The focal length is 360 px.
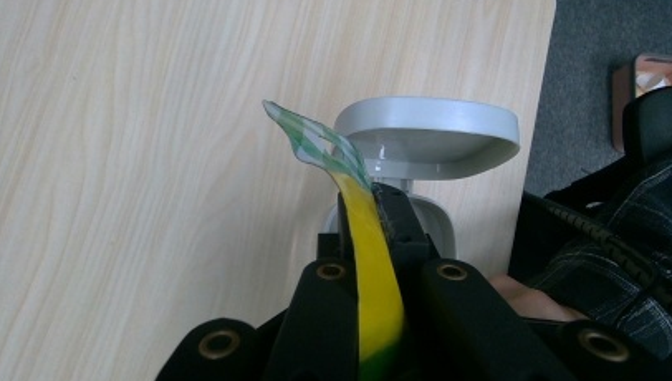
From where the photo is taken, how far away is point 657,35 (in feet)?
3.42

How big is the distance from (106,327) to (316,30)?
29.3 cm

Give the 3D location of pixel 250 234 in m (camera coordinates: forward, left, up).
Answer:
(0.289, 0.068, -0.035)

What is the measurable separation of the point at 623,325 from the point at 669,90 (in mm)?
218

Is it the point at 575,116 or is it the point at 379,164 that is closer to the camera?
the point at 379,164

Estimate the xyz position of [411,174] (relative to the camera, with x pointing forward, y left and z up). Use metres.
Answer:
(0.195, -0.041, 0.009)

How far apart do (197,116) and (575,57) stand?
44.11 inches

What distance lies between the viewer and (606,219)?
284 mm

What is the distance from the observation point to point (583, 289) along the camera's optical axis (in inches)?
9.94

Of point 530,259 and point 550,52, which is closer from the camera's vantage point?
point 530,259

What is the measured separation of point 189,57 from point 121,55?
0.179 ft

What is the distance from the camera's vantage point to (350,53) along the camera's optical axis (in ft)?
1.02

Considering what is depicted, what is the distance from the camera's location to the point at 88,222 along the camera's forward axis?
280 millimetres

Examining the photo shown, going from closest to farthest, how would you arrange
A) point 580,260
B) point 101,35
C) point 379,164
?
1. point 379,164
2. point 580,260
3. point 101,35

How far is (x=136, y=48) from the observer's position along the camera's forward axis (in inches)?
11.66

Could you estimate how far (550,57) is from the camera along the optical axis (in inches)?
39.68

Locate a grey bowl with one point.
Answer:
[429, 136]

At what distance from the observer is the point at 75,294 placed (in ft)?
0.90
